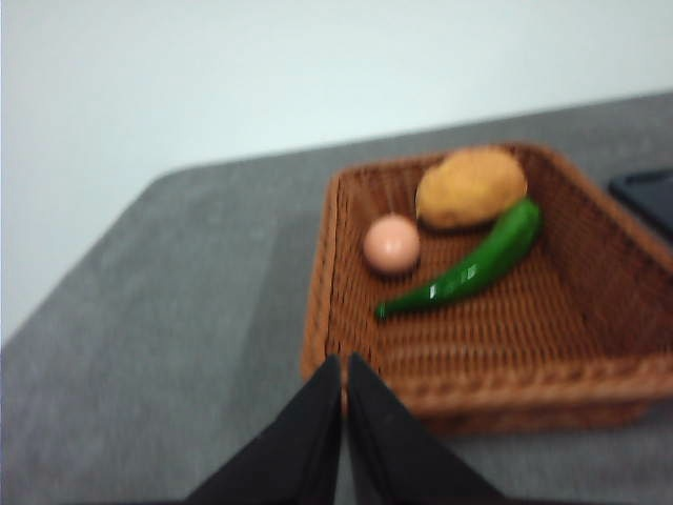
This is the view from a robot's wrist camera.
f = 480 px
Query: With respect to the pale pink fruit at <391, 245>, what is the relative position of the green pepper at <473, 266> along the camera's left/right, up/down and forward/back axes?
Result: Right 5.3 cm, down 1.5 cm and back 2.2 cm.
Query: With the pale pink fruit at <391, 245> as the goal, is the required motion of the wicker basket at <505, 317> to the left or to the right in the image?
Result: Left.
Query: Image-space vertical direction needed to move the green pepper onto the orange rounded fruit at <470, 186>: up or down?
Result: Up.
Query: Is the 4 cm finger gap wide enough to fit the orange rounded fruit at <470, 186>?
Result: No.
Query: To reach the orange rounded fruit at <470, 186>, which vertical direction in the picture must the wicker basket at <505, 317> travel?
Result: Up.
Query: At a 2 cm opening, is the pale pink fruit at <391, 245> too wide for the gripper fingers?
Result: Yes.
